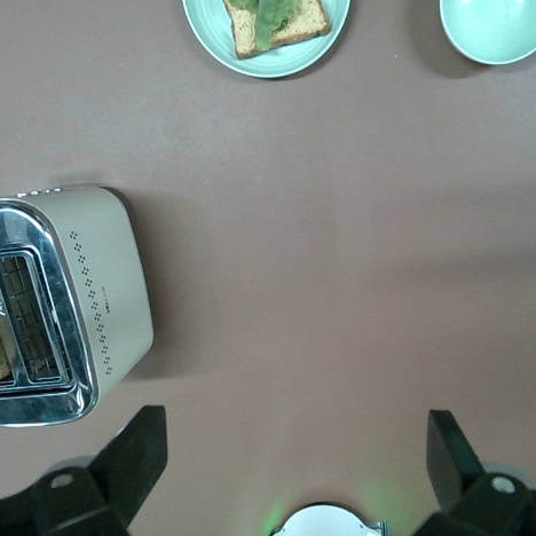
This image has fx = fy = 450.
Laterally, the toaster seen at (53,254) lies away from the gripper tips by 10 inches to the left.
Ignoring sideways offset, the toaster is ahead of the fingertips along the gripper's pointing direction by 11 inches.
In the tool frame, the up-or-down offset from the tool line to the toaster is 2 inches up.
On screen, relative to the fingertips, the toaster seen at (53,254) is higher.
